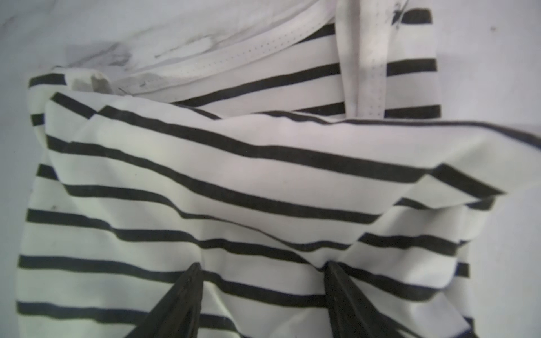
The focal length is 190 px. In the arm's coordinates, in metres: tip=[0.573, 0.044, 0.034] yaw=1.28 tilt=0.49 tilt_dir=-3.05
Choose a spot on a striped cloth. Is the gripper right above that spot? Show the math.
Striped cloth: at (134, 155)
Spot straight below the gripper: (264, 276)
Gap right in the picture ~ -0.054 m
Gap up in the picture ~ 0.056 m
Picture right, in the arm's axes = (cos(yaw), sin(yaw)) = (cos(1.28), sin(1.28)) = (0.287, 0.958)
Picture up, in the arm's axes = (-sin(yaw), cos(yaw)) = (-0.958, 0.287)
Move = gap right * picture right + gap up * picture up = -0.054 * (0.287, 0.958) + 0.056 * (-0.958, 0.287) = (-0.069, -0.036) m
Target = tip + move = (0.573, 0.044) + (-0.069, -0.036) = (0.504, 0.008) m
Distance to move = sqrt((-0.069)**2 + (-0.036)**2) = 0.078 m
Lined up (within 0.02 m)? 0.078 >= 0.02, so no
